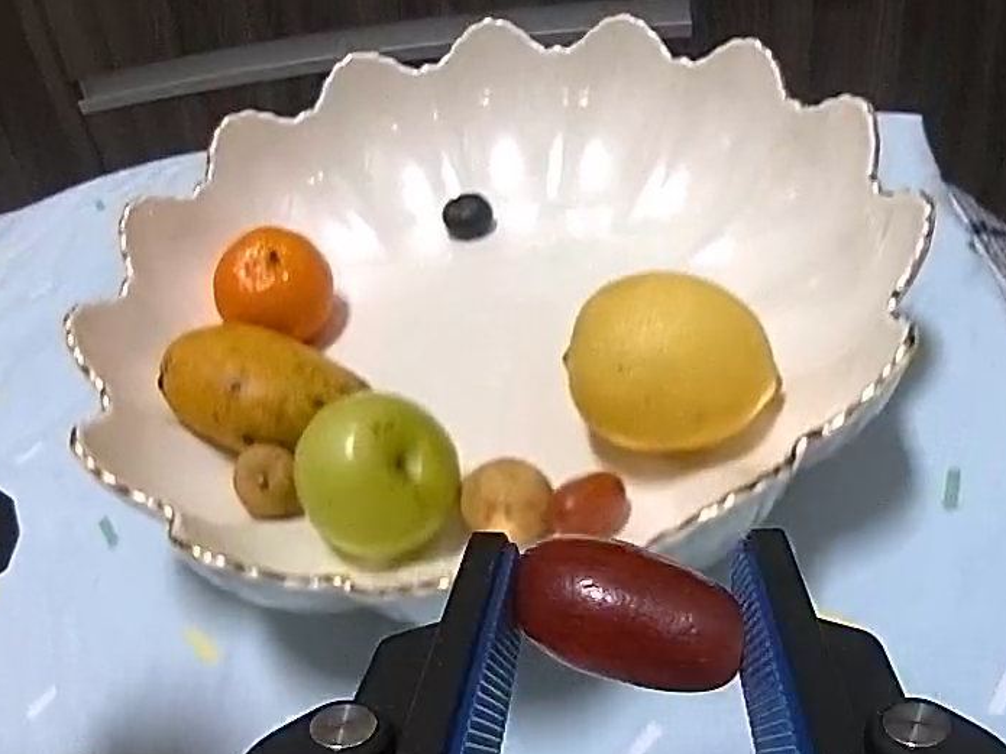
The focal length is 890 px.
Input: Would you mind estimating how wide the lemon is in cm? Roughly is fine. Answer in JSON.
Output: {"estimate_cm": 6}
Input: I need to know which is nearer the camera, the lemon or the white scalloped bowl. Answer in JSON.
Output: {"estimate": "lemon"}
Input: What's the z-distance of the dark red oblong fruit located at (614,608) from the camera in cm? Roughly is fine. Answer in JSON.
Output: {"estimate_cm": 10}
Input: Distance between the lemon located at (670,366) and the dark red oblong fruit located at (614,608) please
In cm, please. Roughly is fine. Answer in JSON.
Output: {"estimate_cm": 15}
